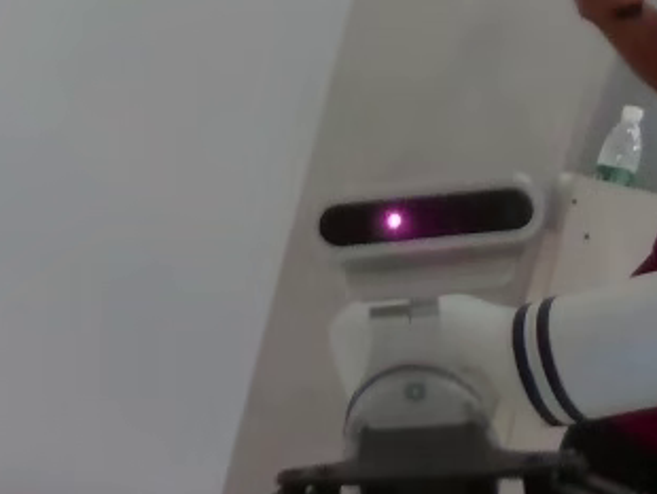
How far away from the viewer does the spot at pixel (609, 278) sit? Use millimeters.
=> 1928 millimeters
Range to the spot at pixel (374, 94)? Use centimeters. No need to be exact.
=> 198 centimeters
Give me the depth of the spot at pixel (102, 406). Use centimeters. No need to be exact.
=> 91 centimeters
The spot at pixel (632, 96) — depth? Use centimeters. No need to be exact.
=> 228 centimeters
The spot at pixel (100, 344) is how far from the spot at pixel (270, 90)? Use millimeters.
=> 217 millimeters
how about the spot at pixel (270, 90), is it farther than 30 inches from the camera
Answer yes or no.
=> yes
